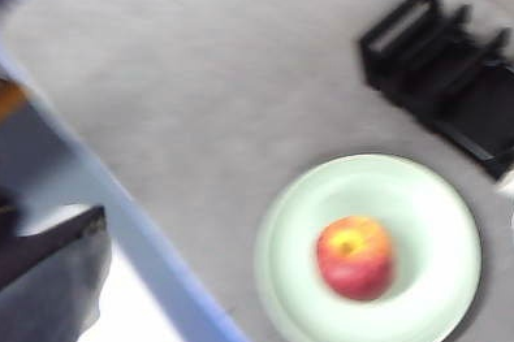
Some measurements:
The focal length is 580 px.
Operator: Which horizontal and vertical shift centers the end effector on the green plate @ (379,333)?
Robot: That's 54 millimeters right and 297 millimeters down.
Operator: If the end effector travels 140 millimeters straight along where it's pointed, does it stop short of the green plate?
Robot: yes
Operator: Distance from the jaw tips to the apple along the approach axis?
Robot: Estimated 316 millimeters.
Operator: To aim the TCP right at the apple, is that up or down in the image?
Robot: Down, as the camera sees it.
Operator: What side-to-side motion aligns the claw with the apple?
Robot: 31 millimeters right or so.
